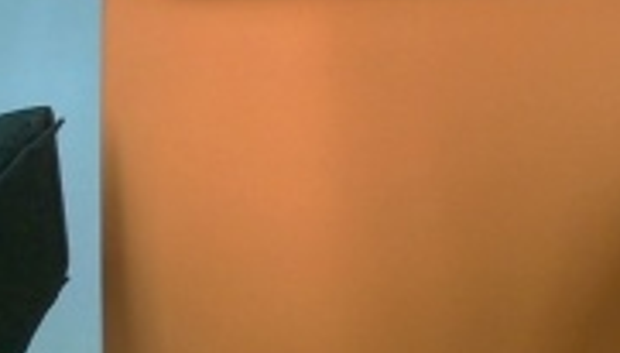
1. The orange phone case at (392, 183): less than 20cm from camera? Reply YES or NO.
YES.
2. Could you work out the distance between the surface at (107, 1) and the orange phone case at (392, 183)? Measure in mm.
Approximately 43mm.
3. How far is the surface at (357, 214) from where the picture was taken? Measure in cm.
Approximately 9.1cm.
